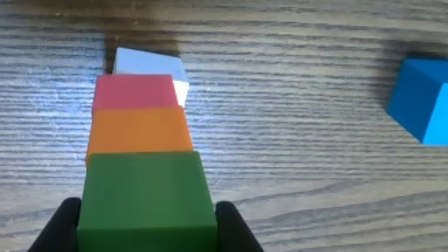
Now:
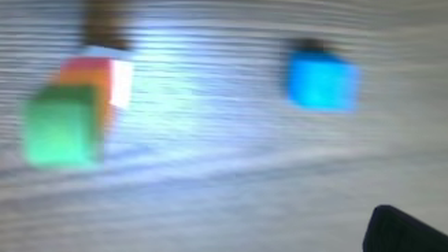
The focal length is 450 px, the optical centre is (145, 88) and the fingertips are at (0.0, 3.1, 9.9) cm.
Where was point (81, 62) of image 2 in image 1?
[127, 85]
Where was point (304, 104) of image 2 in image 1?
[422, 135]
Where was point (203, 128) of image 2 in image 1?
[275, 159]
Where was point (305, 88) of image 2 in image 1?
[434, 117]
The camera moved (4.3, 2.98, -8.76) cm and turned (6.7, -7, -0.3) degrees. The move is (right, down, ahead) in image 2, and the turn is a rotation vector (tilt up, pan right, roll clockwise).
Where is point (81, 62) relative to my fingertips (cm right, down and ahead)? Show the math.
In image 1: (127, 85)
Lens distortion: small
Without the rotation = (127, 85) rotated by (-6.7, 7, 0.3) degrees = (182, 138)
Shift in x = 182 - 81 = 101 px
Pixels from centre = 182 - 145 = 37 px
Depth = (focal length · move right - pixels from centre · move ahead) / shift = (450 · 4.3 - 37 · (-8.76)) / 101 = (1935 - (-324.12)) / 101 = 2259.12 / 101 = 22.4 cm
Right of the camera = (x - centre x) · depth / focal length = (81 - 145) · 22.4 / 450 = -3.2 cm
Down from the camera = (y - centre y) · depth / focal length = (62 - 88) · 22.4 / 450 = -1.3 cm
Offset = (right, down, depth) - fingertips = (-3.2, -1.3, 22.4) - (0.0, 3.1, 9.9) = (-3.2, -4.4, 12.5) cm
Between the fingers? no
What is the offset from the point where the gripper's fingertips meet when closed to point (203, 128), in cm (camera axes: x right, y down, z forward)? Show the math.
In image 1: (275, 159)
Lens distortion: small
Without the rotation = (275, 159) rotated by (-6.7, 7, 0.3) degrees = (341, 220)
Shift in x = 341 - 203 = 138 px
Pixels from centre = 341 - 145 = 196 px
Depth = (focal length · move right - pixels from centre · move ahead) / shift = (450 · 4.3 - 196 · (-8.76)) / 138 = (1935 - (-1716.96)) / 138 = 3651.96 / 138 = 26.5 cm
Right of the camera = (x - centre x) · depth / focal length = (203 - 145) · 26.5 / 450 = 3.4 cm
Down from the camera = (y - centre y) · depth / focal length = (128 - 88) · 26.5 / 450 = 2.4 cm
Offset = (right, down, depth) - fingertips = (3.4, 2.4, 26.5) - (0.0, 3.1, 9.9) = (3.4, -0.7, 16.6) cm
Between the fingers? no
